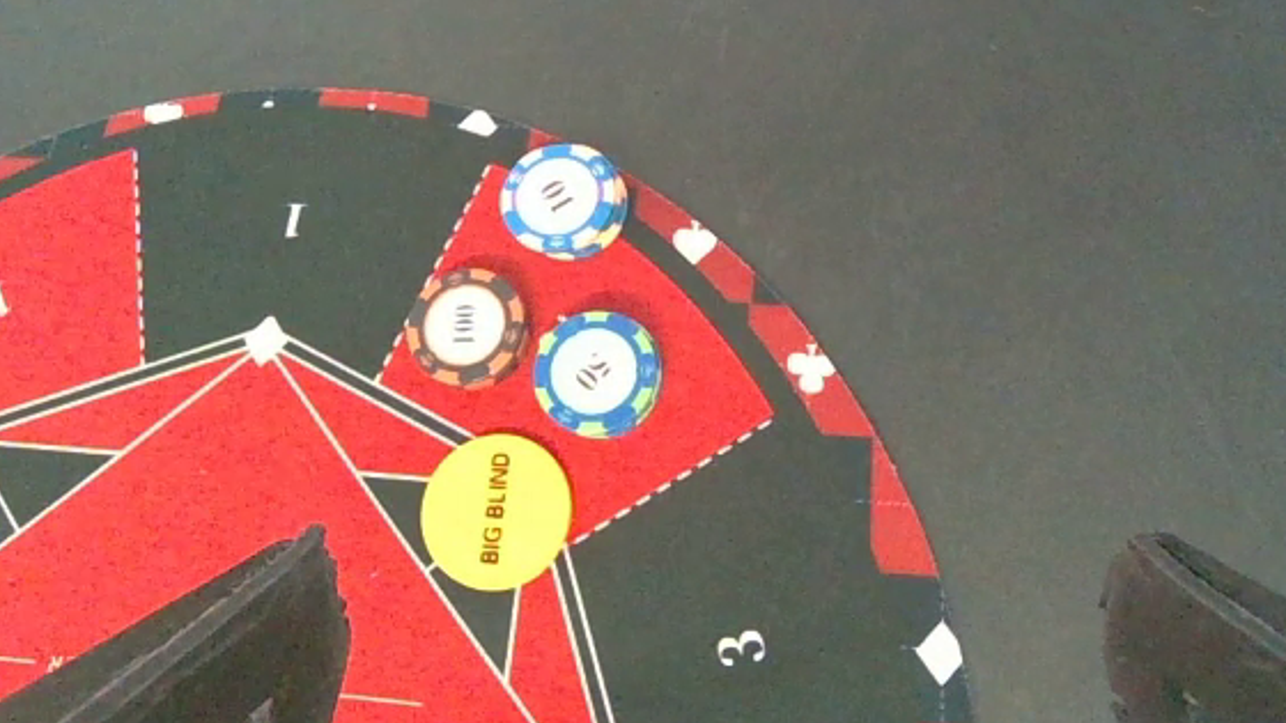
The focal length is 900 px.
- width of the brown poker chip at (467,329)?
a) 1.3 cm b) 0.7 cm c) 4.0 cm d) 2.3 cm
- c
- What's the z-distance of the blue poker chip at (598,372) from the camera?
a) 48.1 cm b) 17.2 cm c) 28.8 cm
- c
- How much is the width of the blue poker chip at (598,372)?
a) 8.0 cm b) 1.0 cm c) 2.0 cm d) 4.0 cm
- d
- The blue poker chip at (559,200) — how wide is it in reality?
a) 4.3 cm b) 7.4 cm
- a
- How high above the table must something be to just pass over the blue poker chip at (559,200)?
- 1.7 cm
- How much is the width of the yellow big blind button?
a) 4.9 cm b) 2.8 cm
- a
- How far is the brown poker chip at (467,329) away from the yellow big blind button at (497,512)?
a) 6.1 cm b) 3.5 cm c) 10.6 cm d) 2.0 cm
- a
